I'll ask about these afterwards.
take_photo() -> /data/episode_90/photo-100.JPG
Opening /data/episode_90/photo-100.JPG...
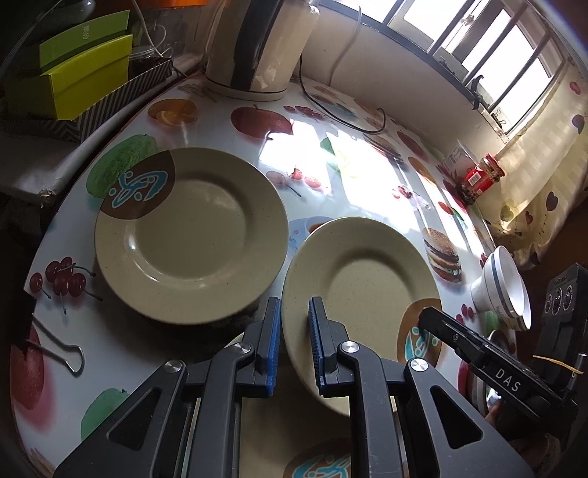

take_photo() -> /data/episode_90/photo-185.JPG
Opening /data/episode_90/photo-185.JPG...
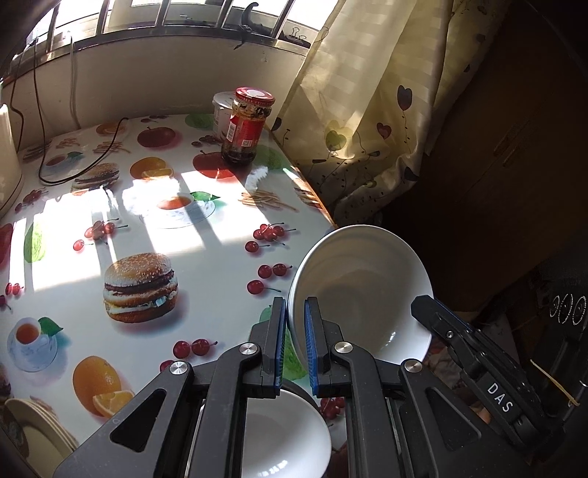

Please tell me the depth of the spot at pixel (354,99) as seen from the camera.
391 mm

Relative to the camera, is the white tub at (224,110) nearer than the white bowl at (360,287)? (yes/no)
no

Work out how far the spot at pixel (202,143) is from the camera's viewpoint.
385 mm

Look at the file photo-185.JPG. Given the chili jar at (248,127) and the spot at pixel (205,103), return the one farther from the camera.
the spot at pixel (205,103)

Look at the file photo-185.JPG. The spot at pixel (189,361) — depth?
189 mm

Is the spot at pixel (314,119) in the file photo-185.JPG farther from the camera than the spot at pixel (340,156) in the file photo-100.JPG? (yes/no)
yes

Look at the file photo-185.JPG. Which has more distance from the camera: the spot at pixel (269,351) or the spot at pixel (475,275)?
the spot at pixel (475,275)

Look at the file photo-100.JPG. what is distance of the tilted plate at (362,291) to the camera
148 mm

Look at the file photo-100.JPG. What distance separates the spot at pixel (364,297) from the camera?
147 mm

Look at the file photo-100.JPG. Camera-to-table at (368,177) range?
279 mm

